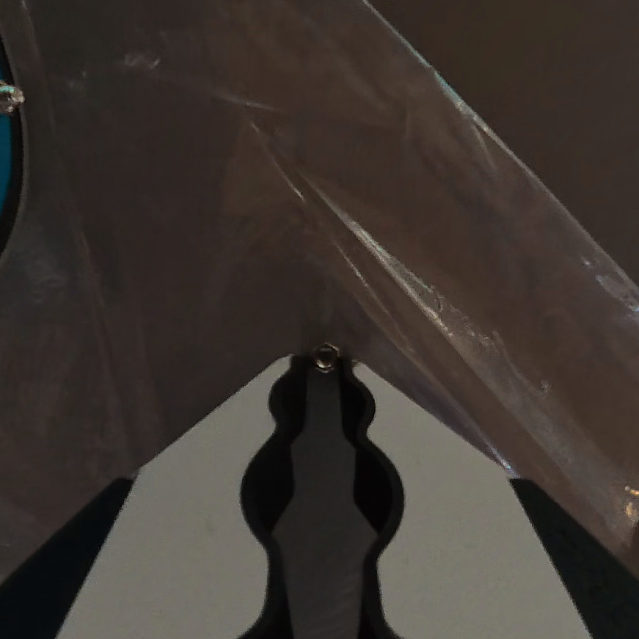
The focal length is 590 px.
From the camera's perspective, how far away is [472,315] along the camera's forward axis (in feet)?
0.504

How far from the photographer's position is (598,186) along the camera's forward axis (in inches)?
6.02

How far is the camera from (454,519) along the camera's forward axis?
8.3cm

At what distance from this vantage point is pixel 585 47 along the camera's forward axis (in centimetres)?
15.2

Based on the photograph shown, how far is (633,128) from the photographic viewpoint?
0.500 ft

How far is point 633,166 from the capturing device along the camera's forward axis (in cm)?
15.3

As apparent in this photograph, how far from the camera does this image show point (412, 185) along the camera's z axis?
0.152m

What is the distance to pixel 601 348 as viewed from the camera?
0.154m
